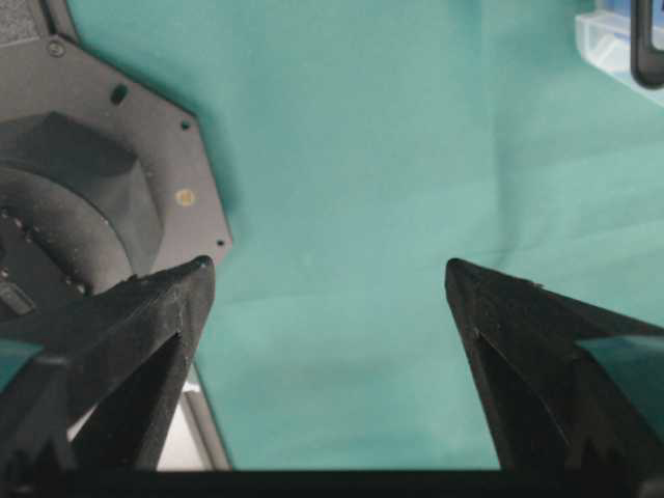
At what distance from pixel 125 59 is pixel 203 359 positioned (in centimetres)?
22.2

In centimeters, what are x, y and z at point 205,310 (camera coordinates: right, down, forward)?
(-2.8, 1.6, 16.3)

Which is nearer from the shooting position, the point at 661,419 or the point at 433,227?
the point at 661,419

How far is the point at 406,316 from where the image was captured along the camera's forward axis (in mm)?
484

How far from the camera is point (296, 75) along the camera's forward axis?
1.293ft

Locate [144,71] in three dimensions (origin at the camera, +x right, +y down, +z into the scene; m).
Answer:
(-0.103, -0.101, 0.386)

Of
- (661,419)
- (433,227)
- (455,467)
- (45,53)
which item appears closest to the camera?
(661,419)

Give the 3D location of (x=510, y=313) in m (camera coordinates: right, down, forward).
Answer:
(0.034, 0.013, 0.119)

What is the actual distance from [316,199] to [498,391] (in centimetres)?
31.0

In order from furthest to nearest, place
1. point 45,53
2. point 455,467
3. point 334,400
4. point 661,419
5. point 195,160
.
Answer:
point 455,467, point 334,400, point 195,160, point 45,53, point 661,419

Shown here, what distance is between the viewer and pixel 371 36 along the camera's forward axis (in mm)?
387

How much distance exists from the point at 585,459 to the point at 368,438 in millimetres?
464

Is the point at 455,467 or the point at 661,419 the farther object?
the point at 455,467

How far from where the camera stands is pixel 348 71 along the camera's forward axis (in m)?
0.40

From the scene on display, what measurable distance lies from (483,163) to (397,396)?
199 mm

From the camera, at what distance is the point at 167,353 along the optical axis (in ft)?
0.46

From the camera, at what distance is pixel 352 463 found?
552mm

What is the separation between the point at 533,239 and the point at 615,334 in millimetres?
374

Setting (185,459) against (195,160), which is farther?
(185,459)

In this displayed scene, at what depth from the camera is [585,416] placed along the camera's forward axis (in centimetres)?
9.1

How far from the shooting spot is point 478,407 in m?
0.53

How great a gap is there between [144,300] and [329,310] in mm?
357

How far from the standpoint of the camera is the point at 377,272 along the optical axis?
46.4 centimetres
